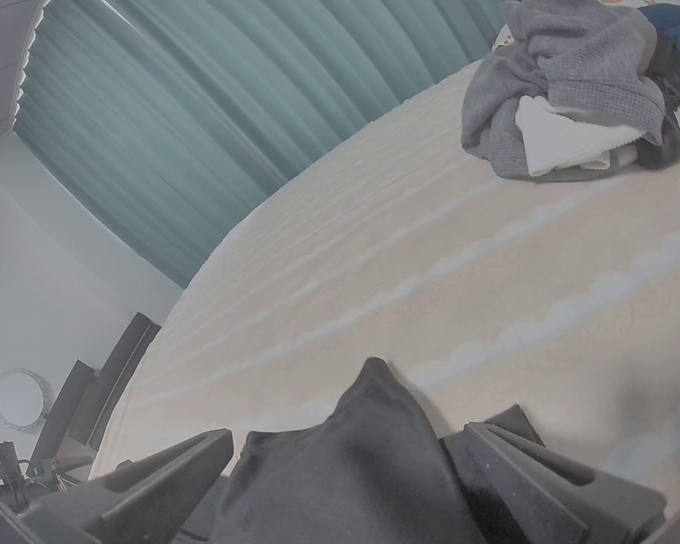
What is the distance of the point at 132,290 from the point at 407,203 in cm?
255.1

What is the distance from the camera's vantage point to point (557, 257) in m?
0.13

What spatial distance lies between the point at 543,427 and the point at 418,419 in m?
0.06

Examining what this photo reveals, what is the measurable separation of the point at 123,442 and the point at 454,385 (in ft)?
2.38

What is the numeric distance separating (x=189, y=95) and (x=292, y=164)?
0.75m

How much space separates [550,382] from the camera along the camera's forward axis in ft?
0.29

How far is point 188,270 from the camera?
7.029 feet

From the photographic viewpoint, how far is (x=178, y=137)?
1.37 m

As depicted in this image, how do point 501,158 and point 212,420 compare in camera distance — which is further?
point 212,420

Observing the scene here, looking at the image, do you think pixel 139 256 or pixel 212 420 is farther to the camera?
pixel 139 256

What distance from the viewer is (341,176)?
22.82 inches

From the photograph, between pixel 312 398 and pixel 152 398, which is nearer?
pixel 312 398

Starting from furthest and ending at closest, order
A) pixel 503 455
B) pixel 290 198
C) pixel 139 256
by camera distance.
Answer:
pixel 139 256 → pixel 290 198 → pixel 503 455

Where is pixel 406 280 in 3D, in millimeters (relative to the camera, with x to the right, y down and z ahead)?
(53, 6, 200)

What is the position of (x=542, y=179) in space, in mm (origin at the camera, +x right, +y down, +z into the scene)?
(164, -80, 169)

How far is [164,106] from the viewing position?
123.0cm

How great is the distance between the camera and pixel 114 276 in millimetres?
1813

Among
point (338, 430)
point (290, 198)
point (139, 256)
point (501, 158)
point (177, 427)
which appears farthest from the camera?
point (139, 256)

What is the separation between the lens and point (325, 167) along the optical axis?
824mm

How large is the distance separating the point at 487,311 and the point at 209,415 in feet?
0.99

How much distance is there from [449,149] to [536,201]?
7.66 inches

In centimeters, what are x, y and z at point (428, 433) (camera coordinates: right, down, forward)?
(4.1, 7.3, 9.8)

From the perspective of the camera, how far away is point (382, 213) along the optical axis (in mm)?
309
